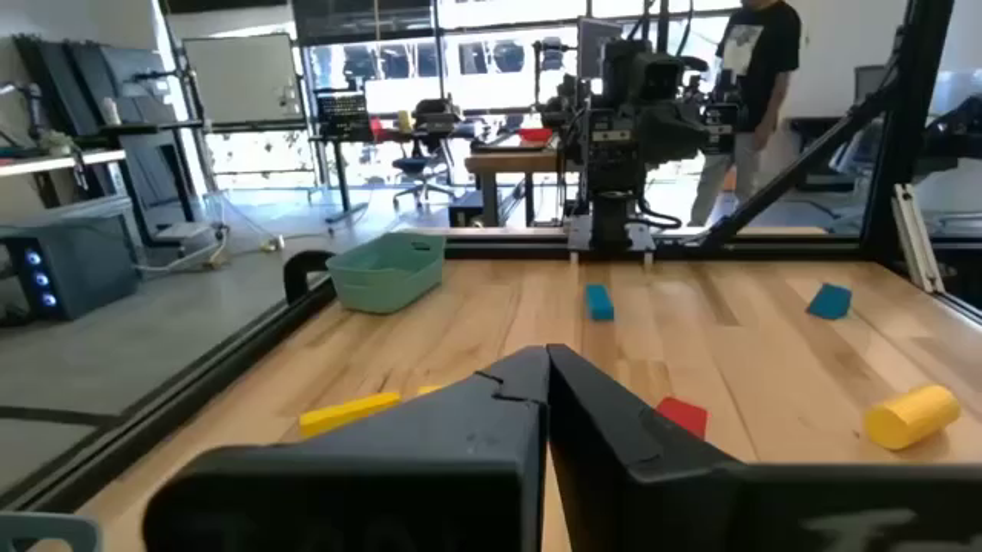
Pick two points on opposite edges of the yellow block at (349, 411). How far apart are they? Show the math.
Actual size ≈ 7.7 cm
Opposite edges: (299, 428), (400, 394)
Size in pixels = √((400 − 299)² + (428 − 394)²) = 107 px
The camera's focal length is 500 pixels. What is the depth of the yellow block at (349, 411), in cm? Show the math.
Distance from the camera = focal length × actual size ÷ size in pixels = 500 × 7.7 ÷ 107 = 36.0 cm
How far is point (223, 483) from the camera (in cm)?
3.5
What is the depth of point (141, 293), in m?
3.092
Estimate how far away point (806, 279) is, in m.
0.635
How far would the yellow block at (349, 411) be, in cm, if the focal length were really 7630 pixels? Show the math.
Distance from the camera = focal length × actual size ÷ size in pixels = 7630 × 7.7 ÷ 107 = 549.1 cm
